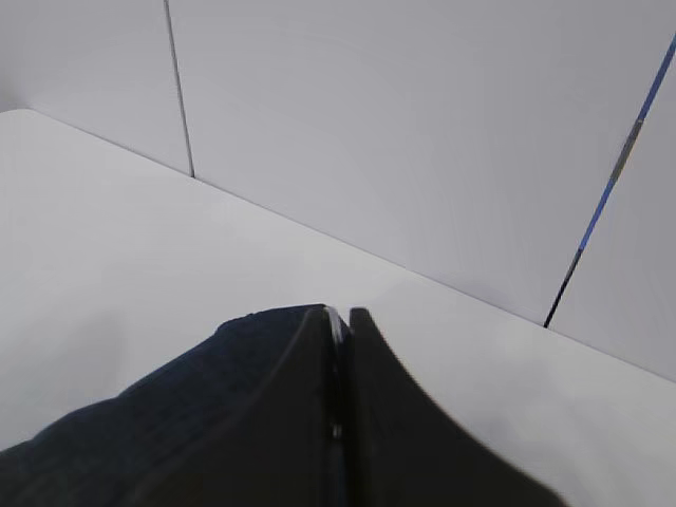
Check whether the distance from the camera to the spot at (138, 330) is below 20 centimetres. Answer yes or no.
No.
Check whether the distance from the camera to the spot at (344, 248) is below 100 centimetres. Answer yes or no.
Yes.
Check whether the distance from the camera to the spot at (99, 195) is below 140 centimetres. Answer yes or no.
Yes.
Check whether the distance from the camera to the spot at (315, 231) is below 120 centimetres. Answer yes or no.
Yes.
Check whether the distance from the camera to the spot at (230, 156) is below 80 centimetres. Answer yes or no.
Yes.
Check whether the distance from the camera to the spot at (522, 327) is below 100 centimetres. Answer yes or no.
Yes.
